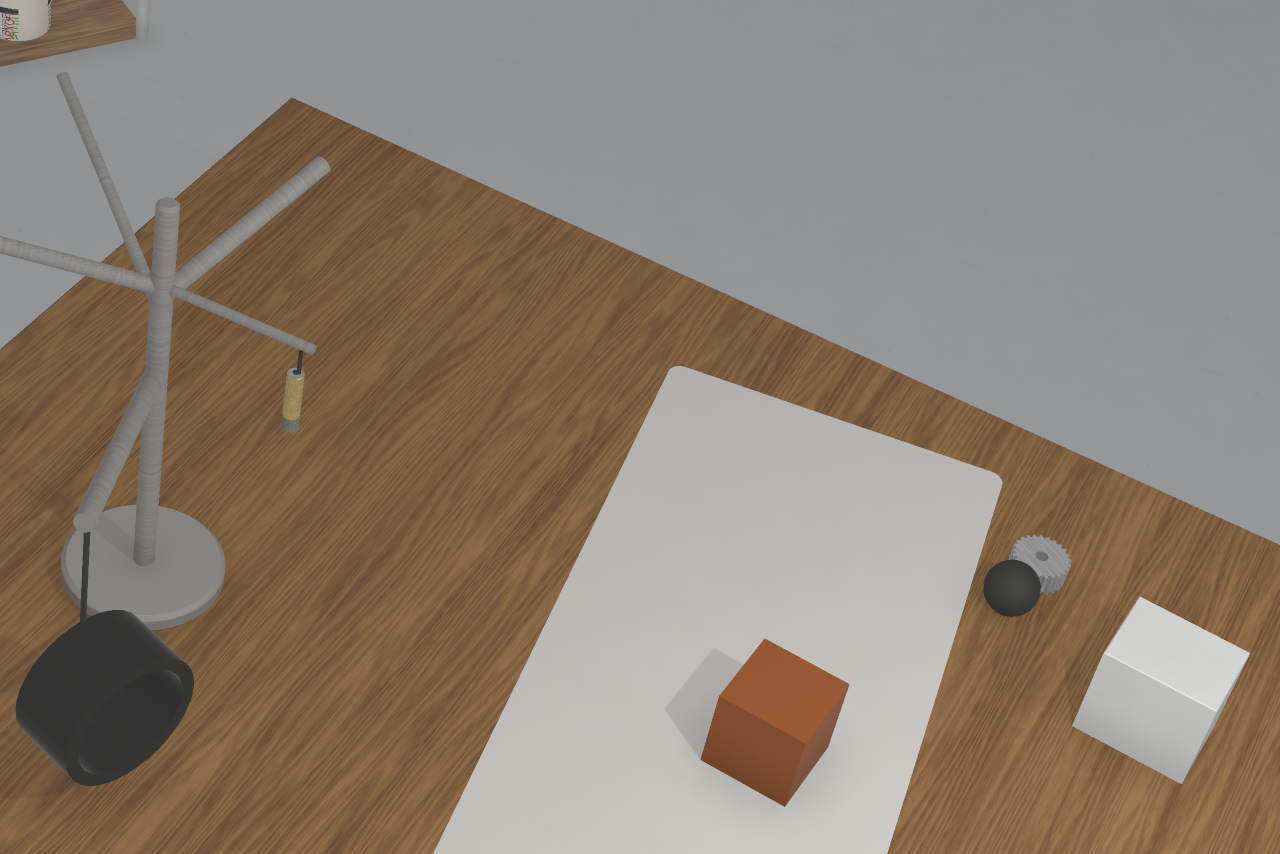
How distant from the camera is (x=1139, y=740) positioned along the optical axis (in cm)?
174.7

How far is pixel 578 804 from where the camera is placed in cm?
164.8

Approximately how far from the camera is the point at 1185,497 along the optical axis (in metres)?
3.165

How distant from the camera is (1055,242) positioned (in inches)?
137.73

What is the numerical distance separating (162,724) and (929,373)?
181.5cm

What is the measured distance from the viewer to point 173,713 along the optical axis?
157.0cm

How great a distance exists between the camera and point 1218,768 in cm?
176.7

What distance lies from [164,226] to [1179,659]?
0.716m

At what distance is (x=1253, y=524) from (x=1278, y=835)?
1461 millimetres

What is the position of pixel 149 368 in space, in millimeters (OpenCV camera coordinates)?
(-298, -36, 1597)

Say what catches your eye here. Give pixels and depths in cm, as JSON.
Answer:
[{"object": "cube", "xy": [774, 722], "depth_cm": 164.2}, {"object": "ball", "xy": [1012, 588], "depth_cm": 181.1}]

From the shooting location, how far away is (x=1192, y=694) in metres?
1.707

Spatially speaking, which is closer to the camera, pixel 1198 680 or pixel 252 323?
pixel 252 323

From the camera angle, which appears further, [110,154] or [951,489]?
[110,154]

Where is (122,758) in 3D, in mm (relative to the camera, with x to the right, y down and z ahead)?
(-308, 198, 1565)

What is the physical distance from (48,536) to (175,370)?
0.188 m

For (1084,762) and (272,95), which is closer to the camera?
(1084,762)

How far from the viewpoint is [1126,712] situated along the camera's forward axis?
5.708 feet
